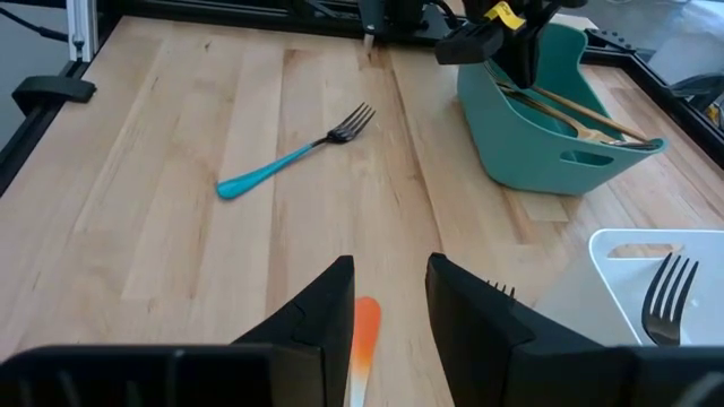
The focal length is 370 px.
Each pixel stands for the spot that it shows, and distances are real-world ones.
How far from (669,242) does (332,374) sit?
27.7 centimetres

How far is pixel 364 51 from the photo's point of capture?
1.586 feet

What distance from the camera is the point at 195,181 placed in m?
0.306

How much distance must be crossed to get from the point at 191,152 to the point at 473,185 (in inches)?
10.31

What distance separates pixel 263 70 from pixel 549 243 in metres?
0.351

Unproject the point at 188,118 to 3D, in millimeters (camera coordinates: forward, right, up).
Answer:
(353, -165, 84)

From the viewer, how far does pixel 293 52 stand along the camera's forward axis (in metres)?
0.455

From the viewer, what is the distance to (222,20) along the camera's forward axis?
0.467m

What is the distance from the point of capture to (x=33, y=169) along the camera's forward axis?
28.8 cm

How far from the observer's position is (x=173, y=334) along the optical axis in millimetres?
227

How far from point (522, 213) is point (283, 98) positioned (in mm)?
268

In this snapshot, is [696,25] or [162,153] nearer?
[162,153]

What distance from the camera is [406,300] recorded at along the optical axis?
0.267 metres

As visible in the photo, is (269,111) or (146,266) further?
(269,111)

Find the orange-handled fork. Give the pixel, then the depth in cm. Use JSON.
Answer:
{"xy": [364, 328], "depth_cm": 24.6}

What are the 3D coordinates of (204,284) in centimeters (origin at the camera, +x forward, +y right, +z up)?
(25.1, -10.6, -5.4)

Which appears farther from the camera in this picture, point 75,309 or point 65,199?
point 65,199

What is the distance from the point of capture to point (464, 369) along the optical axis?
79mm
